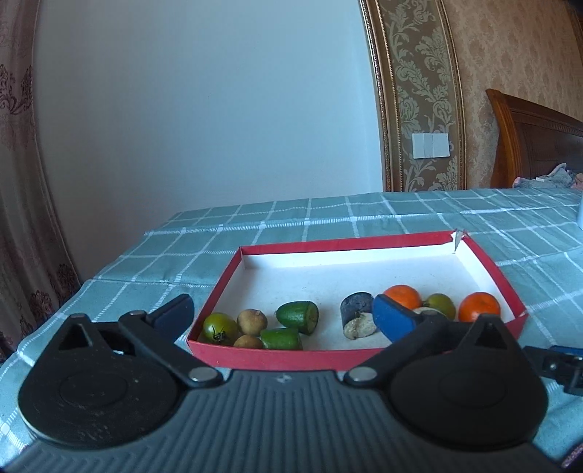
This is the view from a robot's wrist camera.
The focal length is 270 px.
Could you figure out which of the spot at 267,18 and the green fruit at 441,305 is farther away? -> The spot at 267,18 is the farther one.
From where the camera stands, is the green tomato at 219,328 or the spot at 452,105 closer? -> The closer one is the green tomato at 219,328.
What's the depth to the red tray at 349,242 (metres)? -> The red tray at 349,242 sits about 0.363m away.
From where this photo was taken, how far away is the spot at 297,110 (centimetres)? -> Roughly 81.9cm.
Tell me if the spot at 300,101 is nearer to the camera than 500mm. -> nope
